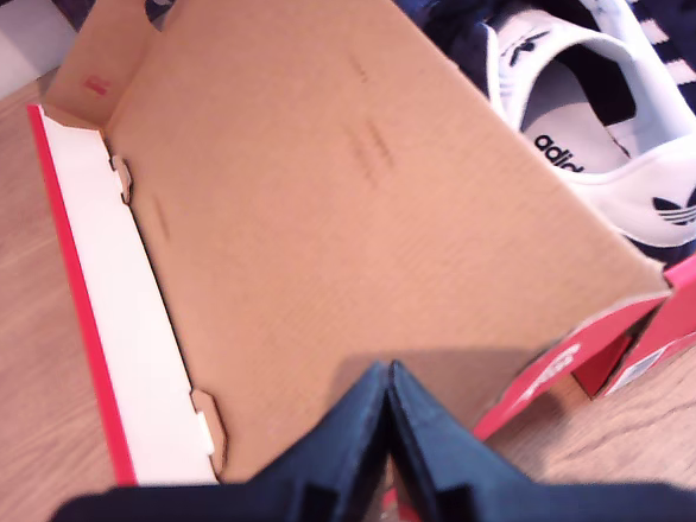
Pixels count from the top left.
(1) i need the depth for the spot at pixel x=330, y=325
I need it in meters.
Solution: That's 0.219m.
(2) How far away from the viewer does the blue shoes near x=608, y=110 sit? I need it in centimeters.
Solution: 26.1cm or so.
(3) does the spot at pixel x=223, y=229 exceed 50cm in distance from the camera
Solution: No
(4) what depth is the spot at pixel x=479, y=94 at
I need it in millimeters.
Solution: Roughly 191mm.
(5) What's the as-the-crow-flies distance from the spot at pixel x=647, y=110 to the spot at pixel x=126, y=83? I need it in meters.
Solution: Roughly 0.332m.
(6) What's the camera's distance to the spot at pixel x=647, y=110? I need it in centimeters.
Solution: 23.4cm, roughly.
